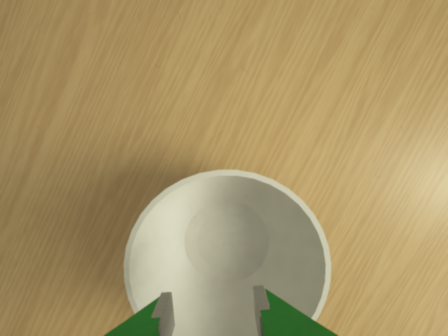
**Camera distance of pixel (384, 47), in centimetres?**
17 cm

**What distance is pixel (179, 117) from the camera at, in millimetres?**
171 mm

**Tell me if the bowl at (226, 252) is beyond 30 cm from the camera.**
No

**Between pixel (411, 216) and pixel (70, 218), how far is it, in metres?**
0.25 m

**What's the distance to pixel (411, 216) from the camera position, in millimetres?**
177 mm

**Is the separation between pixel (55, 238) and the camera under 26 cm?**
Yes

